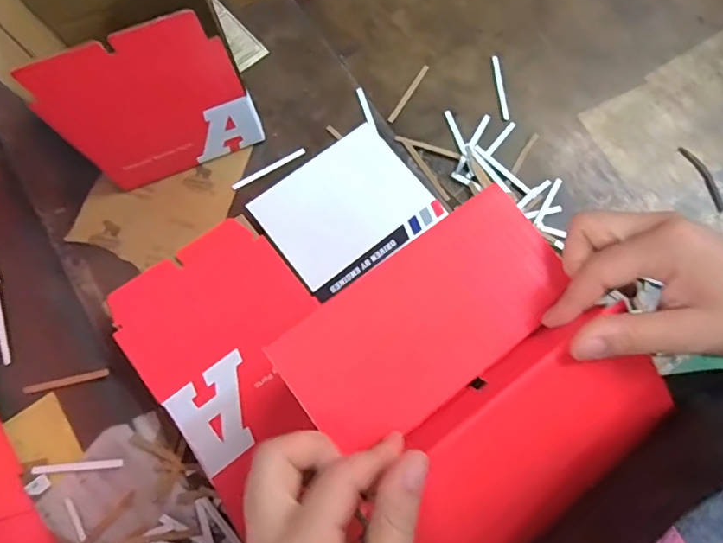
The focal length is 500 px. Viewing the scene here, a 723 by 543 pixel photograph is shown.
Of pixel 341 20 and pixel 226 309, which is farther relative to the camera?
pixel 341 20

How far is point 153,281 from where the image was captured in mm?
521

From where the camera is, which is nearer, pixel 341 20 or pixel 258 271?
pixel 258 271

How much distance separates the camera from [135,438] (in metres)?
0.517

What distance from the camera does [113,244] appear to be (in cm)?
58.1

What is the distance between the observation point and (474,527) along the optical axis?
25.3 cm

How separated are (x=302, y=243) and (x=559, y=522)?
0.359m

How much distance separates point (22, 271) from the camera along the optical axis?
0.575 metres

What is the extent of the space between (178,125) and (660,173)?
54.8 centimetres

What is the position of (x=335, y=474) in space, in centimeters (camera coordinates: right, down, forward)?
(-1.2, 9.7, 24.4)

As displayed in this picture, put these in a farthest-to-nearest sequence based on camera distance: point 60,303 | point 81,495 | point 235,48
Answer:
1. point 235,48
2. point 60,303
3. point 81,495

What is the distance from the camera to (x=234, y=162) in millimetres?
603

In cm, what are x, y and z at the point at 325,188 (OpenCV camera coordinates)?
(-3.8, -9.3, 55.8)

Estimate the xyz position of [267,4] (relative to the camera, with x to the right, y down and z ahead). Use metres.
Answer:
(-0.123, -0.358, 0.673)

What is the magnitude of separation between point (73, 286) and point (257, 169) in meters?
0.237

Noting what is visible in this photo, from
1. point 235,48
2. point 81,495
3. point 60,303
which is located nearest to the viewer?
point 81,495

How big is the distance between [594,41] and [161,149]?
0.553m

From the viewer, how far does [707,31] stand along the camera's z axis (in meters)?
0.617

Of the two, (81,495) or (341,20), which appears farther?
(341,20)

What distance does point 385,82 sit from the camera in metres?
0.626

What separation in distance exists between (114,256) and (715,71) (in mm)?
756

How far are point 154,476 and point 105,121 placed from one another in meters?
0.343

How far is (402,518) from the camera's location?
8.87 inches
